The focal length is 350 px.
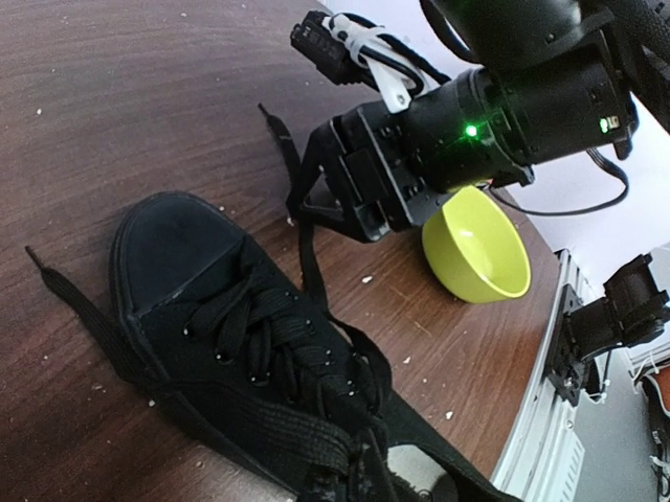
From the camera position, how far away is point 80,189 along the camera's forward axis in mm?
167

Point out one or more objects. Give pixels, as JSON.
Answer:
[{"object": "black lace", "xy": [262, 429]}]

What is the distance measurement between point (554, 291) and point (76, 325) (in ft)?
1.695

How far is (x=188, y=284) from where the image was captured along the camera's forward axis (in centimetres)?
13.9

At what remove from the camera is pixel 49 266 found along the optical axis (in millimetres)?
140

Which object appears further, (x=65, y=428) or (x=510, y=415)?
(x=510, y=415)

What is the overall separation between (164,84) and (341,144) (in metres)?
0.188

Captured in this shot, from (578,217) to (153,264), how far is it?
61.7cm

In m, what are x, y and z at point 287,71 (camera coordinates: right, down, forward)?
(-0.061, -0.207, 0.342)

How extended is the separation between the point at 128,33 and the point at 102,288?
26.6cm

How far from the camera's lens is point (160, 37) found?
0.881 feet

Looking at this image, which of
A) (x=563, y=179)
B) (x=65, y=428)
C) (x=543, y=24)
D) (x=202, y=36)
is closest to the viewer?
(x=543, y=24)

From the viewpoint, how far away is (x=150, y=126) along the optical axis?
215mm

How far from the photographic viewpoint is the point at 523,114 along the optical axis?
0.128 meters

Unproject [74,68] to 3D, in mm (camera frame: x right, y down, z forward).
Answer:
(-218, -157, 198)

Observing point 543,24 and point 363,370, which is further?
point 363,370

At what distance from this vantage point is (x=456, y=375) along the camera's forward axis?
254 millimetres

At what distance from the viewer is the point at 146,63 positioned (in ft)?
0.791
